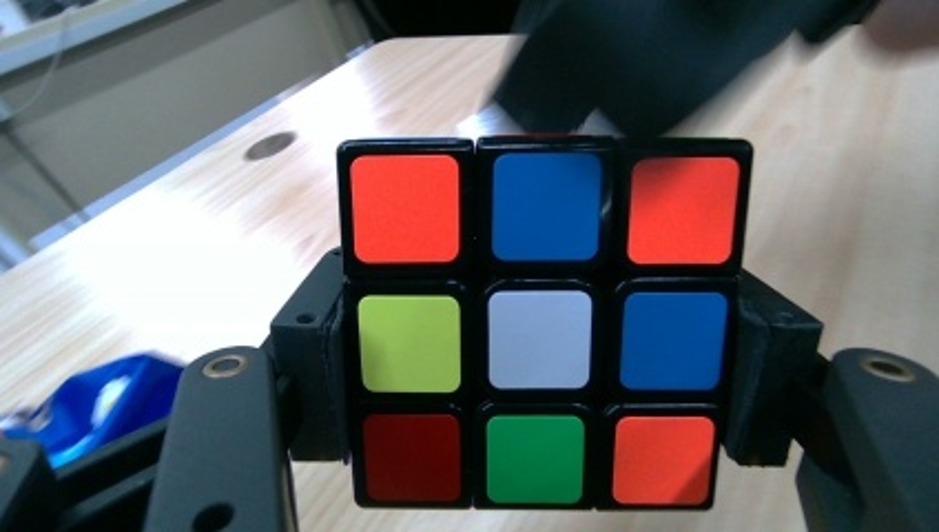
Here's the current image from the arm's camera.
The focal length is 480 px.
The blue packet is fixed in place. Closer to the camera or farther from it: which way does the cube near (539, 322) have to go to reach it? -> Farther
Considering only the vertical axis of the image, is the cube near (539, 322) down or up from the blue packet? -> Up
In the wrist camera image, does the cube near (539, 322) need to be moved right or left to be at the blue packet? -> Left
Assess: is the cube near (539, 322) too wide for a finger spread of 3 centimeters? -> Nope
